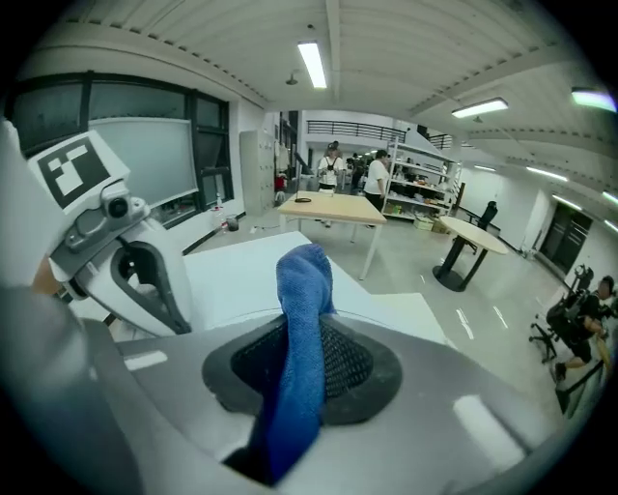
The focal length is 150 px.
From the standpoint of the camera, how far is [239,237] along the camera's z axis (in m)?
2.319

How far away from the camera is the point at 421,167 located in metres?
2.714

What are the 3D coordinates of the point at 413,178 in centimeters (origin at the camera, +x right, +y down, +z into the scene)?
(260.0, -158.0, 292.4)

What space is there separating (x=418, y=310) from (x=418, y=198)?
13.195 feet

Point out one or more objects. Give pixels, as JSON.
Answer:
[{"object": "cloth", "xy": [301, 330]}]

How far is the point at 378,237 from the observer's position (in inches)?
50.57

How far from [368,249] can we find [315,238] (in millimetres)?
873

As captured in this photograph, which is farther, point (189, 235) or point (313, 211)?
point (189, 235)

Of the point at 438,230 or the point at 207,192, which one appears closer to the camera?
the point at 207,192

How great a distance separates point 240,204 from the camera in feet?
10.087

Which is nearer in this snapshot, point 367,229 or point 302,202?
point 302,202

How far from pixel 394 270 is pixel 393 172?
8.157 ft

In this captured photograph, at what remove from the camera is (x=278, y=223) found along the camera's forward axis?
2.833 meters

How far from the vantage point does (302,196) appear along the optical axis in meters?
1.689

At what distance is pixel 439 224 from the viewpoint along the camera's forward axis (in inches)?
114.16

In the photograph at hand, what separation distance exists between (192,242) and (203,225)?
36.5cm

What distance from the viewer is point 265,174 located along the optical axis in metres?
2.982

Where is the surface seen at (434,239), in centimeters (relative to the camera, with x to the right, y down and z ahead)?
(282.6, -7.9, 264.7)
